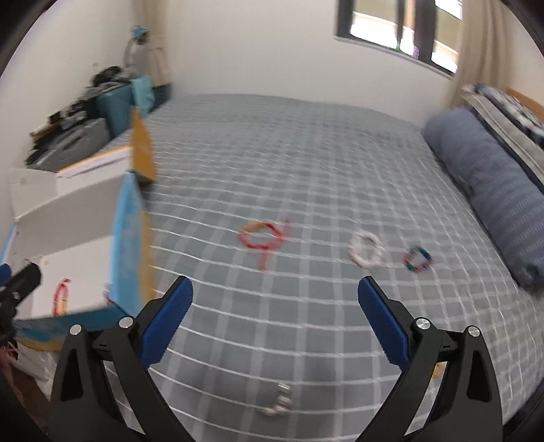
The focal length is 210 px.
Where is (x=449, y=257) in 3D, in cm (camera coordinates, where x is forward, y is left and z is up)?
(32.4, -35.8, -7.7)

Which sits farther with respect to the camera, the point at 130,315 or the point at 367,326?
the point at 367,326

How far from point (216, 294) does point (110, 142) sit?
3.110 ft

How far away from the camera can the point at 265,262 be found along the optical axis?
1.009ft

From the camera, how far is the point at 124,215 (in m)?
0.220

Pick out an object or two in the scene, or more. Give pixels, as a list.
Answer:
- silvery chain (281, 405)
- red cord bracelet (262, 238)
- pale pink beaded bracelet (366, 252)
- small multicoloured bracelet (418, 259)
- rolled blue blanket (490, 184)

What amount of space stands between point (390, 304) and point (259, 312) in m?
0.203

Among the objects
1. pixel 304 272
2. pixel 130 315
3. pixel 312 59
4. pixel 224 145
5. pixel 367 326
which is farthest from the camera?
pixel 312 59

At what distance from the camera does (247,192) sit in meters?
0.447

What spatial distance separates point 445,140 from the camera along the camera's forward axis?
0.614m

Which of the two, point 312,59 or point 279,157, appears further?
point 312,59

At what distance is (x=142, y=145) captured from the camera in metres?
0.353

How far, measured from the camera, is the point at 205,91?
1031 mm

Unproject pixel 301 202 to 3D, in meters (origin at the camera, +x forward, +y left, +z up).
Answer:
(0.432, -0.048, 0.038)

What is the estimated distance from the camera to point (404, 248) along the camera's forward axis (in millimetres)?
346

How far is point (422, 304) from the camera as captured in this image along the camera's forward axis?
0.840 feet

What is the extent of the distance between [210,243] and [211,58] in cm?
114.2

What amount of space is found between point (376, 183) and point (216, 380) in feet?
1.849
